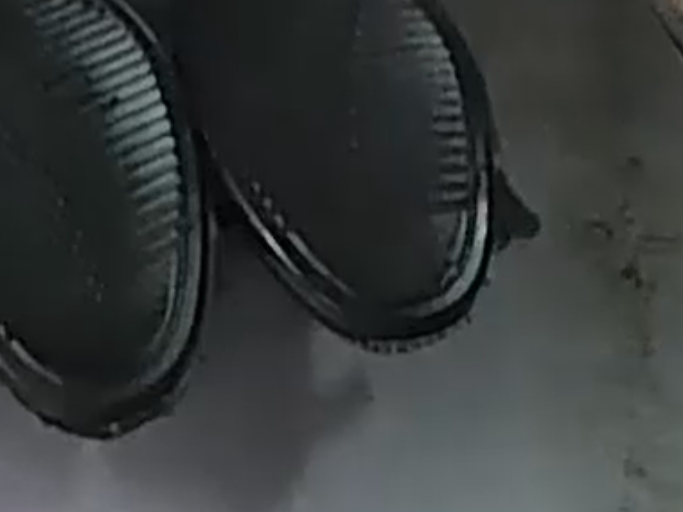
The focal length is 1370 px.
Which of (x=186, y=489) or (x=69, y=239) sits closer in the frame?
(x=69, y=239)

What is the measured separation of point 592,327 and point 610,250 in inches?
1.70

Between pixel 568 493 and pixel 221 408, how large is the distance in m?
0.162

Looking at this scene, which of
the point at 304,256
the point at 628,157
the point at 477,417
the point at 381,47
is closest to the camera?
the point at 304,256

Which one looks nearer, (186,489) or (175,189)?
(175,189)

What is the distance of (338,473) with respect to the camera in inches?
24.31

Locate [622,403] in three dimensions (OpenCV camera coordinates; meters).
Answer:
(0.127, 0.067, 0.623)

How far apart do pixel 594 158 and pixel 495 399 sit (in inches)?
5.55

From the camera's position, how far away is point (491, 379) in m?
0.623

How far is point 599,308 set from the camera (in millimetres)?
643

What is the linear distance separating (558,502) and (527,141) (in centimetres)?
18.2

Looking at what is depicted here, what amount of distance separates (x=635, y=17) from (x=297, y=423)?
28.0 centimetres

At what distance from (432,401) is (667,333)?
115 millimetres

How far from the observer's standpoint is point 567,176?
0.676m

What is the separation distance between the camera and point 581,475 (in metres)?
0.608

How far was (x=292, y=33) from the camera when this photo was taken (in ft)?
1.642

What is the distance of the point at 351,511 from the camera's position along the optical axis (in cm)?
61.0

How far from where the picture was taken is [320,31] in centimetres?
50.2

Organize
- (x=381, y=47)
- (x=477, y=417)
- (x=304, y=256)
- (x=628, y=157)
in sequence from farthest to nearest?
(x=628, y=157) → (x=477, y=417) → (x=381, y=47) → (x=304, y=256)

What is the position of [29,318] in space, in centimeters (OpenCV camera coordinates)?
(-10.2, 2.1, 45.1)

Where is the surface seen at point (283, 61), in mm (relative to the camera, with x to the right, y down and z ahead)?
(-21, -71, 495)

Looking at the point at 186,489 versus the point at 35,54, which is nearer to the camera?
the point at 35,54

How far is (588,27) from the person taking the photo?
711mm
